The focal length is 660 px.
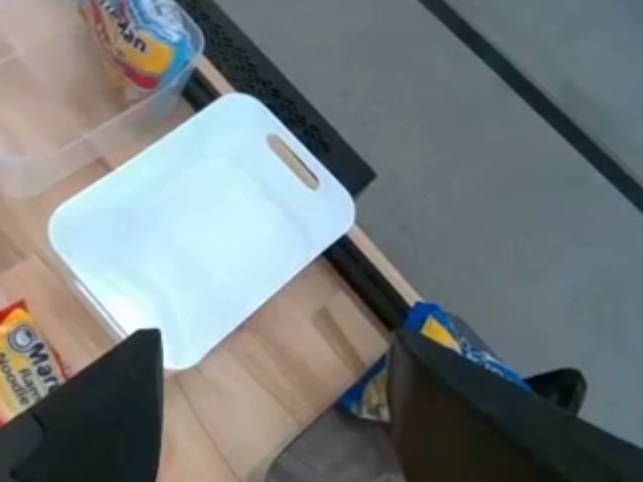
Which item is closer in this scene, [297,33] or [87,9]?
[87,9]

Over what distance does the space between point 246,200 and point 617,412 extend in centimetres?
138.3

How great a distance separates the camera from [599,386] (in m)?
1.62

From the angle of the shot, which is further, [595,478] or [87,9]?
[87,9]

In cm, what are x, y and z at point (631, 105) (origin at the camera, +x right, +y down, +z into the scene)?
(88.7, -39.2, 205.2)

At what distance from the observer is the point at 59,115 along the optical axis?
53.0cm

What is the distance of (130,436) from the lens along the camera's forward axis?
0.08 m

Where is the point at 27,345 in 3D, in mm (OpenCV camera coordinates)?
(-202, 72, 421)

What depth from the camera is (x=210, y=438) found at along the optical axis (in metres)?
0.47

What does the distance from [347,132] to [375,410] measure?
4.082ft

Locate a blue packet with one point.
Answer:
[464,349]

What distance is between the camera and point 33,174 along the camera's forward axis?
47.4 cm

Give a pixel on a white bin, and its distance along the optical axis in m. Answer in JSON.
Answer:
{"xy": [208, 228], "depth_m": 0.484}

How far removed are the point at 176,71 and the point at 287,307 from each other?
20.9cm

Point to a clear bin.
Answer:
(19, 93)

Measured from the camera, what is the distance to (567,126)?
6.339ft

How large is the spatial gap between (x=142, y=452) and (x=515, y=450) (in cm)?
4.6

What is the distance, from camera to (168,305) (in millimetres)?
440

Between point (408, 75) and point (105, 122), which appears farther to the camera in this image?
point (408, 75)

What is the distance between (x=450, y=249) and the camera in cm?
163.2
